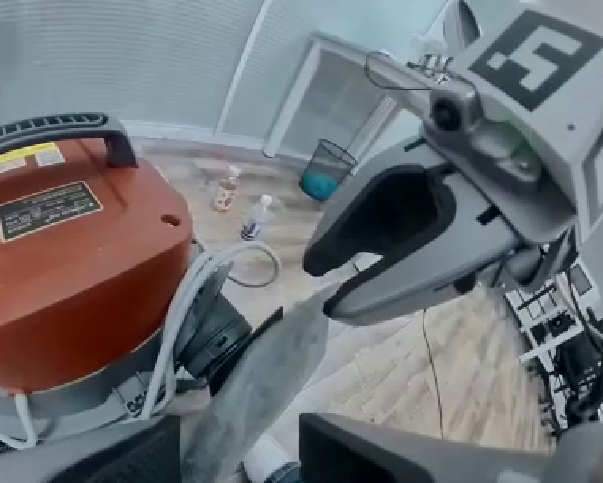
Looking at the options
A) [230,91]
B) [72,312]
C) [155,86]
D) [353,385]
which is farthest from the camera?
[230,91]

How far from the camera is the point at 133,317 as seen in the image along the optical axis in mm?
102

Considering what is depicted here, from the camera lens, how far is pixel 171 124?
1085 millimetres

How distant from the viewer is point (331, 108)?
157.4cm

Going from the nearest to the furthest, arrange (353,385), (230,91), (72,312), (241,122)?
(72,312), (353,385), (230,91), (241,122)

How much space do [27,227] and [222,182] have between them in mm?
792

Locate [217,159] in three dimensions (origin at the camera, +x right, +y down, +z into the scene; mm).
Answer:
(-406, -434, 1174)

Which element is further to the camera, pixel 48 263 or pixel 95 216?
pixel 95 216

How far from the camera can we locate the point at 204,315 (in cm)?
14.0

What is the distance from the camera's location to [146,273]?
0.332ft

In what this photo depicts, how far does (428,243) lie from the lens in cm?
11.6

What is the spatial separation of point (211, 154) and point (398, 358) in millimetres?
1260

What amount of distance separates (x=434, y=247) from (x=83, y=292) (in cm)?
15.9

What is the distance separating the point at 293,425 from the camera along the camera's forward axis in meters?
0.466

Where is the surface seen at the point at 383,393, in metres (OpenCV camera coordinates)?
(0.296, 0.478, 0.690)

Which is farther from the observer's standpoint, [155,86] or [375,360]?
[155,86]

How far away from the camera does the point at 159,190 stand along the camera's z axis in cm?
14.8

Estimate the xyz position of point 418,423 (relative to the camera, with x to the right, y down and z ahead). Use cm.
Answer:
(45.6, 60.3, 68.2)

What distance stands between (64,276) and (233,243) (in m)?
0.737

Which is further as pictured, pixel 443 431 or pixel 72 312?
pixel 443 431

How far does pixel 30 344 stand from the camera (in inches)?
2.04

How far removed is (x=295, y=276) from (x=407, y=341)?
57.1 cm

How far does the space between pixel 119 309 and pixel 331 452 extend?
0.113 metres
